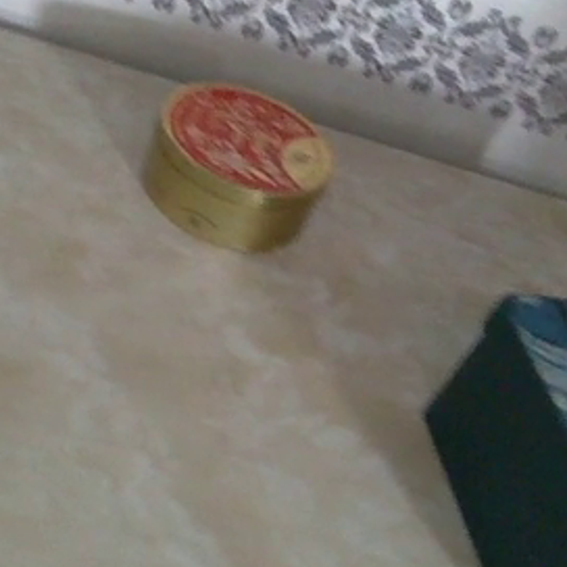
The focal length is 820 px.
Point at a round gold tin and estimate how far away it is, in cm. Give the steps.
Pixel: (240, 165)
Edges: (157, 129), (311, 207)
Size in the image = √((311 − 157)² + (207 − 129)²) = 173 px
Real size ≈ 9.0 cm
Distance = focal length × real size ÷ size in the image = 820 × 9.0 ÷ 173 = 42.7 cm
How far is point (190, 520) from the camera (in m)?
0.31
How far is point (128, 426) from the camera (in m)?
0.33
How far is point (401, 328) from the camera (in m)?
0.42
